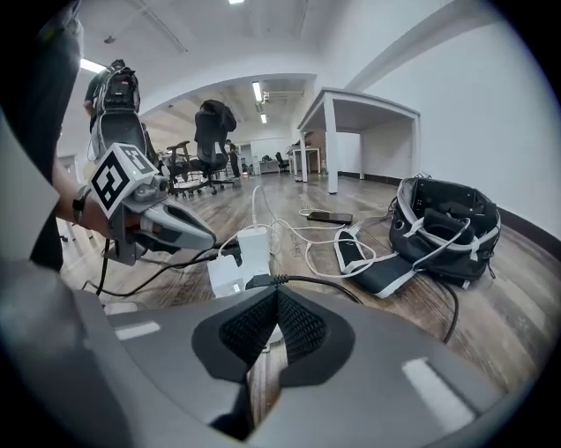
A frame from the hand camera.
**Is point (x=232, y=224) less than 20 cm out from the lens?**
no

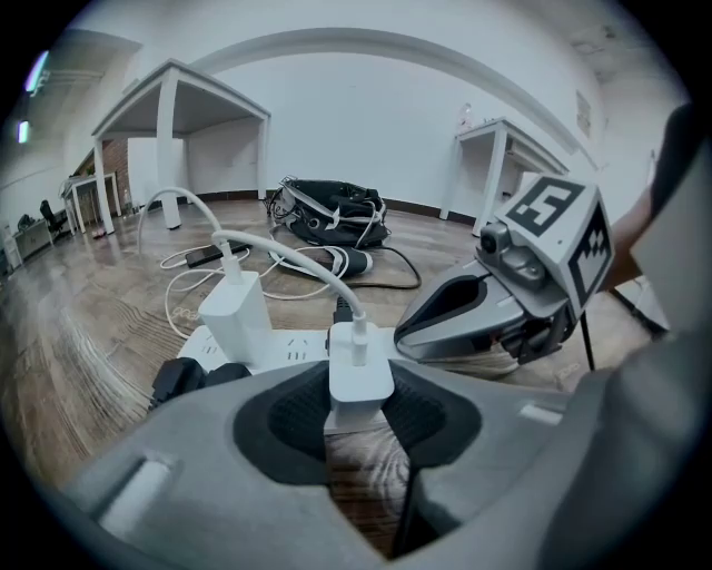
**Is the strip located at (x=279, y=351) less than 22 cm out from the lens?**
yes

